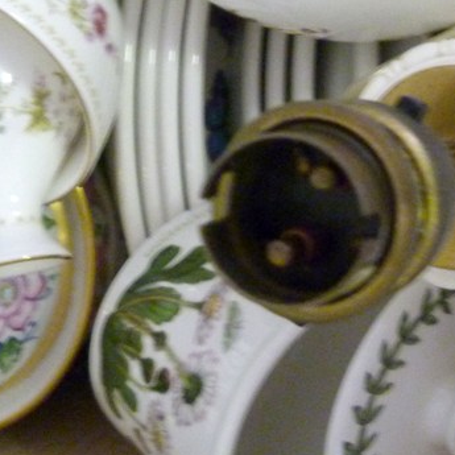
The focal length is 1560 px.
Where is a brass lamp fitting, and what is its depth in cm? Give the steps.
Pixel: (329, 206)
Edges: (210, 251), (453, 161)
Size in the image = √((453 - 210)² + (251 - 161)²) = 259 px
Real size ≈ 5.1 cm
Depth = focal length · real size / size in the image = 1560 · 5.1 / 259 = 30.7 cm
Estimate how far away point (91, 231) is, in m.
0.471
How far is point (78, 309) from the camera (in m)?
0.476
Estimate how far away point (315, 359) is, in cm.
46.3
